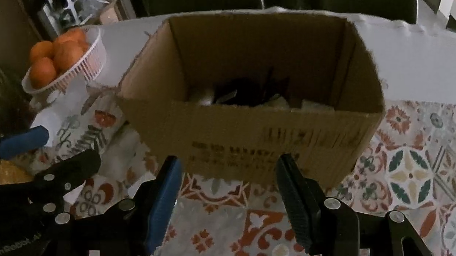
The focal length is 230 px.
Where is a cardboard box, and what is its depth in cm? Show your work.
Position in the image: (320, 51)
Endpoints: (248, 180), (255, 14)
Span in pixels = √((255 - 248)² + (180 - 14)²) = 166 px
Real span ≈ 19.8 cm
Distance from the camera = focal length · real span / span in pixels = 230 · 19.8 / 166 = 27.4 cm
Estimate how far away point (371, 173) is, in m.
0.253
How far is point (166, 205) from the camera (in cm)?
8.3
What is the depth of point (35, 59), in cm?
43.3
